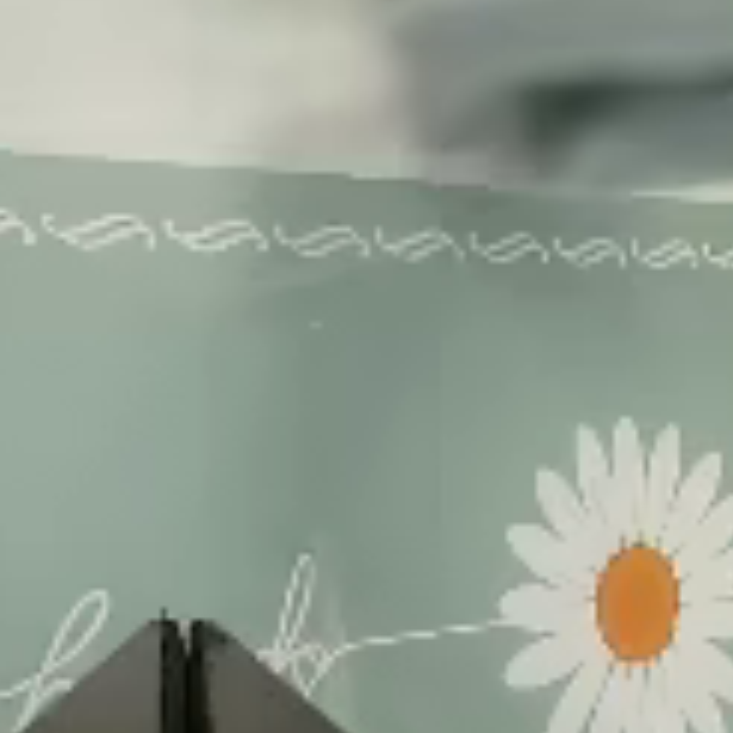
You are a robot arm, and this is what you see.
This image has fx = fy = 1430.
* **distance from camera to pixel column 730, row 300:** 20.0 inches
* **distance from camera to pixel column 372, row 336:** 16.3 inches
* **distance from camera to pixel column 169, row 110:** 14.8 inches
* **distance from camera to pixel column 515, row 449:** 17.5 inches
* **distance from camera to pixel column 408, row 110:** 16.8 inches
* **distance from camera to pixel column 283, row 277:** 15.6 inches
